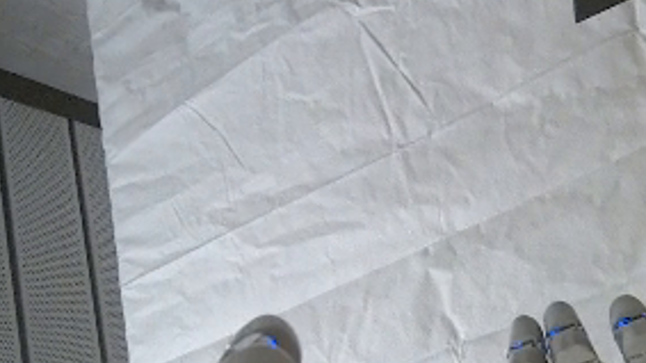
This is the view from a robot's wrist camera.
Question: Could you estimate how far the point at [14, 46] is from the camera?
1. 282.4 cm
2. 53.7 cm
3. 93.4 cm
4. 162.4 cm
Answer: 4

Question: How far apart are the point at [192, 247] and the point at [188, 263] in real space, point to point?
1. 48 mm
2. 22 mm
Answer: 2

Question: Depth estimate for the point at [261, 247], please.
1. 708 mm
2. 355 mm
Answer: 1

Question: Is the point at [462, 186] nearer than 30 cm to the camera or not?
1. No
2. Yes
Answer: 1

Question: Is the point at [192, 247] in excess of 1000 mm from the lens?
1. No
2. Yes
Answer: 1

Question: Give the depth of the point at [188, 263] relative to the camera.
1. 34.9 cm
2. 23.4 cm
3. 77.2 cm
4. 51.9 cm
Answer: 3

